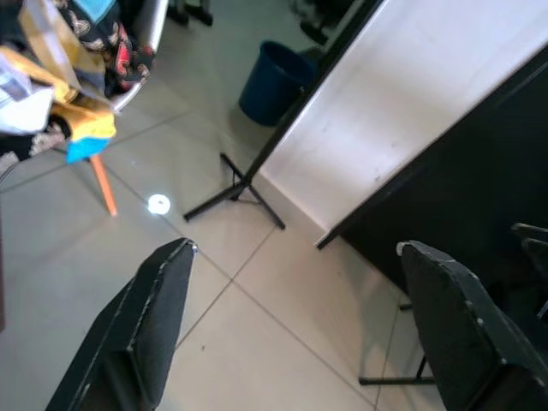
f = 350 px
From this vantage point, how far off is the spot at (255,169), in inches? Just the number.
48.9
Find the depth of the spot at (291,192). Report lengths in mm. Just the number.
1292
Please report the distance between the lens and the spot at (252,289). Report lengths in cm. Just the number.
109.4
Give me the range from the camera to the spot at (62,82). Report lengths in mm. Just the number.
511
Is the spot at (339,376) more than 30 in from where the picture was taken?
Yep
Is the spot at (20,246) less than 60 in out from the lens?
Yep
